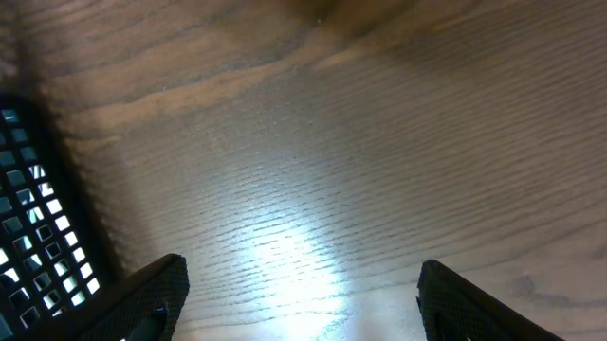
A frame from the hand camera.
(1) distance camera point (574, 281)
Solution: In camera coordinates, point (574, 281) has a depth of 215 millimeters.
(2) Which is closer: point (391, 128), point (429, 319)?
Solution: Between point (391, 128) and point (429, 319), the lens is nearest to point (429, 319).
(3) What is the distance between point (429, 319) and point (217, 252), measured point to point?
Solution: As the crow flies, point (429, 319) to point (217, 252) is 171 millimeters.
